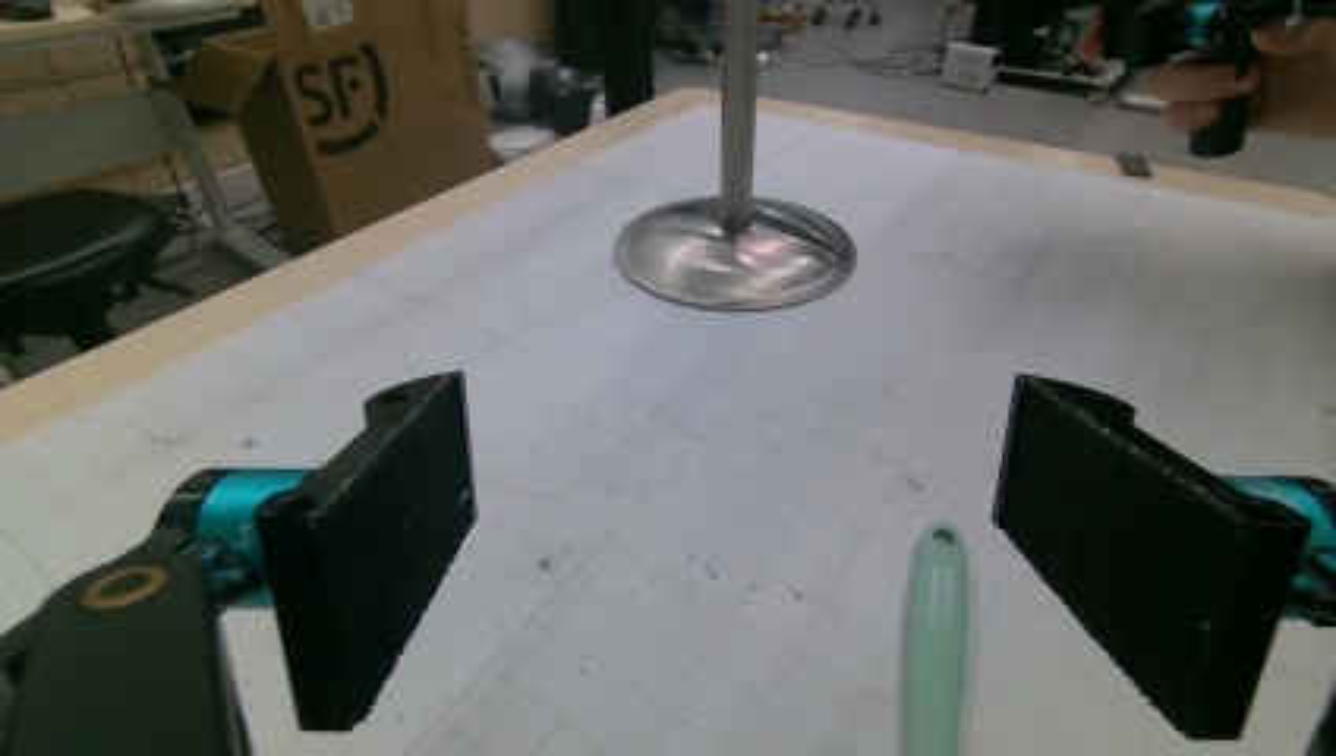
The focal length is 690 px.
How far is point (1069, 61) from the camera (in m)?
2.926
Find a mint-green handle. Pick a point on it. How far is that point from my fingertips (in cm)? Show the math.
Where the fingertips would meet: at (726, 423), depth ≈ 11.4 cm
Mint-green handle: at (934, 650), depth ≈ 21.6 cm
Ahead = object depth − fingertip depth = 21.6 − 11.4 = 10.2 cm
Right of the fingertips ≈ 7.5 cm
Down from the fingertips ≈ 7.9 cm
Straight-line distance = √(ahead² + right² + down²) = √(10.2² + 7.5² + 7.9²) = 14.9 cm
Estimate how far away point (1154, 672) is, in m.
0.073
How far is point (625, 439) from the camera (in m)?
0.297
